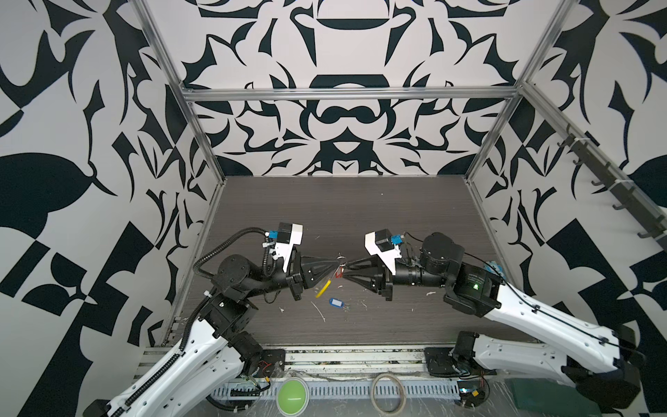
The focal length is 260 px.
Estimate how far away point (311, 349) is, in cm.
78.8
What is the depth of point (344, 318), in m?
0.837
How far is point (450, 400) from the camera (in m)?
0.701
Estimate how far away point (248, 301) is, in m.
0.534
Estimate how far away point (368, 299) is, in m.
0.882
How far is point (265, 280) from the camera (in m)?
0.521
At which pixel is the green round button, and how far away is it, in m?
(292, 397), 0.689 m
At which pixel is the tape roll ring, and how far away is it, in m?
(404, 395), 0.688 m
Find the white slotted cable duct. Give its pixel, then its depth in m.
(409, 388), 0.721 m
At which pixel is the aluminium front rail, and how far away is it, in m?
(324, 362), 0.762 m
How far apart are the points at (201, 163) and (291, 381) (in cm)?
89.3
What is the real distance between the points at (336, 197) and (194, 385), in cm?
82.7
